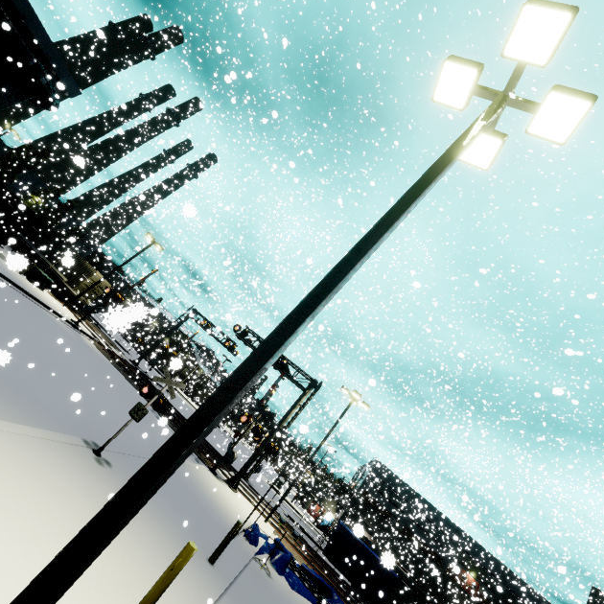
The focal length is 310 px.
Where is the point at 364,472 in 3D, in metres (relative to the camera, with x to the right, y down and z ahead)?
(12.46, 33.78, 60.83)

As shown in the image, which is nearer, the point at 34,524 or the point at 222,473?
the point at 34,524

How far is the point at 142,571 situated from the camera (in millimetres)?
5887

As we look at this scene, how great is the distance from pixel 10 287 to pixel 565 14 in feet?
84.6

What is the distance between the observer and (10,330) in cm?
1225

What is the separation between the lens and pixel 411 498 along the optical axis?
5400 cm

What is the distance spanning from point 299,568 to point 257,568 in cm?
552

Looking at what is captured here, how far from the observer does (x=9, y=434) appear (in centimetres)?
615

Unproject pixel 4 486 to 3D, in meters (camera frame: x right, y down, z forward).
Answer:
(-4.78, 2.96, 4.94)

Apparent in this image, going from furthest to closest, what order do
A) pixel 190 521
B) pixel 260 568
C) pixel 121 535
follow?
pixel 260 568 > pixel 190 521 > pixel 121 535

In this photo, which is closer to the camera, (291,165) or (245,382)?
(245,382)

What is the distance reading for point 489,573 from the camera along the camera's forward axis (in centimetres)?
4871

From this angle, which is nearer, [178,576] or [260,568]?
[178,576]

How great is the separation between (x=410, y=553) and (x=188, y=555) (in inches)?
2421

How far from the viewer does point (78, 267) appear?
30694 millimetres

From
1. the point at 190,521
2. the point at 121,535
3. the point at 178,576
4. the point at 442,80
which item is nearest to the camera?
the point at 442,80

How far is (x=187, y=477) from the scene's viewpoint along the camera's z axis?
13.6 meters

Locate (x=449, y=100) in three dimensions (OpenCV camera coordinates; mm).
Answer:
(2784, -3817, 5797)

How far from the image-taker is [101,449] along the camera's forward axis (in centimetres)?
854

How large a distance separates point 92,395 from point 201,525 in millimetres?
7670

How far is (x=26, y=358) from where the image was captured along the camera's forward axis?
36.7 ft

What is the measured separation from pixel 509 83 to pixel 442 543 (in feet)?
218

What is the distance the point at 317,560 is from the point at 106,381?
758 inches
